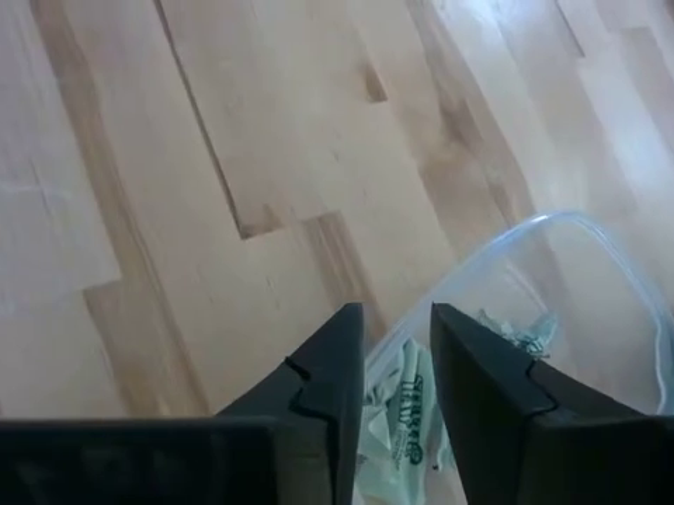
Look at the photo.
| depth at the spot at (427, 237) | 20.6 centimeters |
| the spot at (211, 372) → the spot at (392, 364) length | 6.8 centimeters |
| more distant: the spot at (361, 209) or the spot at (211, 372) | The spot at (361, 209) |
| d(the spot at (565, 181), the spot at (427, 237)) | 9.4 centimeters |
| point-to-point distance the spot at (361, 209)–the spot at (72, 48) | 12.7 centimeters |
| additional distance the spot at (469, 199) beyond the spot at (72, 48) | 3.9 centimeters |
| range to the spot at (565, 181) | 23.9 centimeters |
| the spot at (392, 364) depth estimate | 17.9 centimeters |
